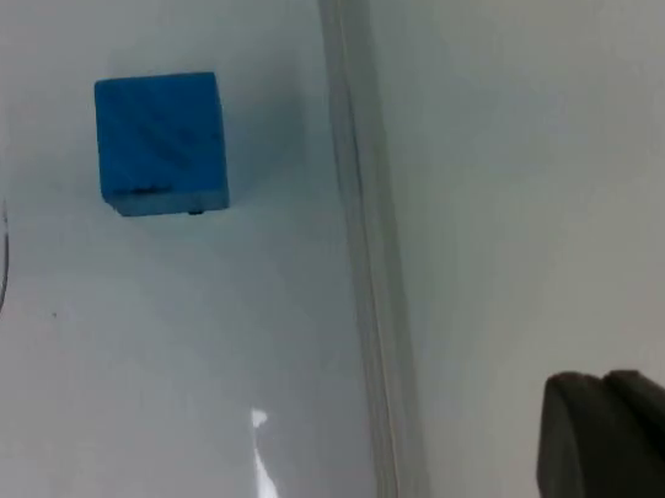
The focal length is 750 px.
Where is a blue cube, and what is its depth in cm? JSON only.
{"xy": [160, 134], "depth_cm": 31.2}
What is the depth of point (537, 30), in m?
0.39
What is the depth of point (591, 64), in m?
0.38
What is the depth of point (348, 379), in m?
0.35
